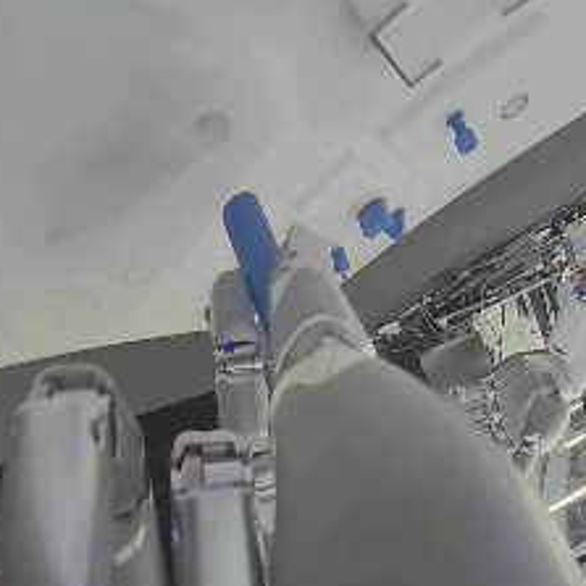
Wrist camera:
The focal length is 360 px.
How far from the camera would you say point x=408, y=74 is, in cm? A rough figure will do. 14
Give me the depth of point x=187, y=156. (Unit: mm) 168
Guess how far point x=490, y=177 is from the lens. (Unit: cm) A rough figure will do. 33
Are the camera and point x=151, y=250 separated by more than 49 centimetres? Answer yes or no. No.
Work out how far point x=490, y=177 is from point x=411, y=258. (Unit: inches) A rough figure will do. 7
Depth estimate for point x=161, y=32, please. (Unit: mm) 113
